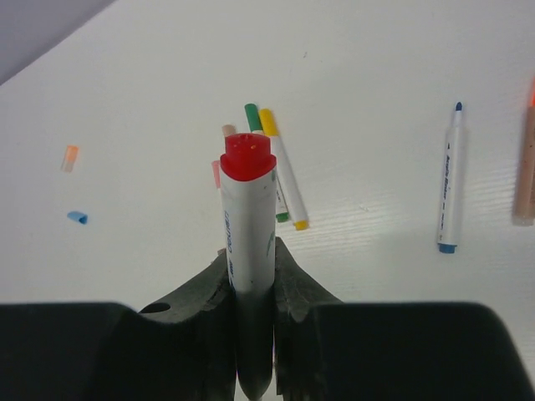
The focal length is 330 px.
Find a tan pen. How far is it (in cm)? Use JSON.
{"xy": [521, 216], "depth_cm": 22.2}
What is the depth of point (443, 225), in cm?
24.1
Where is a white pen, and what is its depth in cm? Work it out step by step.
Pixel: (456, 138)
Opposite edges: (447, 253), (459, 102)
Span in pixels = sqrt((459 - 447)**2 + (253 - 102)**2) = 151 px
True span ~ 11.2 cm
Depth = focal length * true span / span in pixels = 330 * 11.2 / 151 = 24.5 cm
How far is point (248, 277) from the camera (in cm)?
9.3
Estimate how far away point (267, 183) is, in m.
0.082
